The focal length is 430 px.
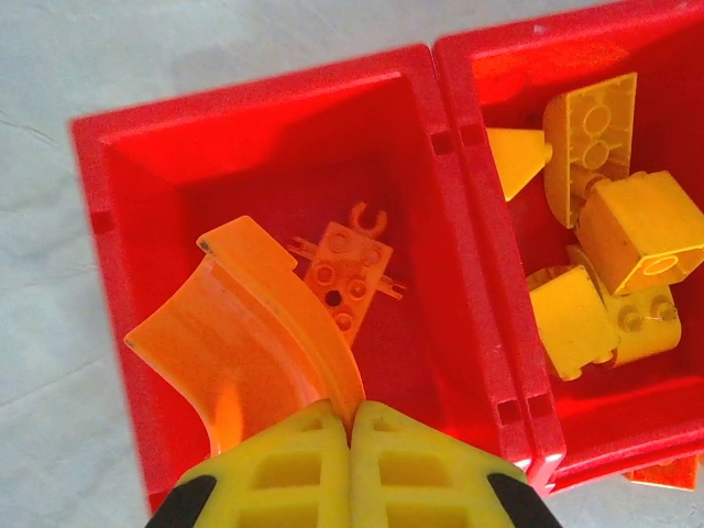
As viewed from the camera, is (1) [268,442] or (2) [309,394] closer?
(1) [268,442]

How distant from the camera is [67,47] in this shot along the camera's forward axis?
0.215 m

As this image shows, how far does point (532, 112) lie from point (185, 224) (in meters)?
0.166

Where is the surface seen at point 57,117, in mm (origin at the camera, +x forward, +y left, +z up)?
(213, 144, 74)

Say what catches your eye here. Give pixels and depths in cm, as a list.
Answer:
- flat orange lego (348, 270): 19.4 cm
- orange arched lego (249, 330): 9.7 cm

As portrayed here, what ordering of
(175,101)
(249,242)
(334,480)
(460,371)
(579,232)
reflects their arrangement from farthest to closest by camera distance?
(579,232) > (460,371) > (175,101) > (249,242) > (334,480)

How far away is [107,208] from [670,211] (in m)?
0.207

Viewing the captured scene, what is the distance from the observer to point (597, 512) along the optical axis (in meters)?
0.213

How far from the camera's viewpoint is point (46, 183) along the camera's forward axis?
212 mm

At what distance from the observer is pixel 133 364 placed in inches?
5.24

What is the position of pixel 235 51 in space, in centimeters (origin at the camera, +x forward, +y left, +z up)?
(21.7, 5.6, 10.9)

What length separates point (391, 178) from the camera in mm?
201

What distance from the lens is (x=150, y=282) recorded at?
15.0 centimetres

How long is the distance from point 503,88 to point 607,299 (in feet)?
0.342

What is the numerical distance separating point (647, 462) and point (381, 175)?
16.8 centimetres

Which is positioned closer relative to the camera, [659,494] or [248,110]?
[248,110]

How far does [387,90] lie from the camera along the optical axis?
0.479ft

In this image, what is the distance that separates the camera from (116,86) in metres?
0.215
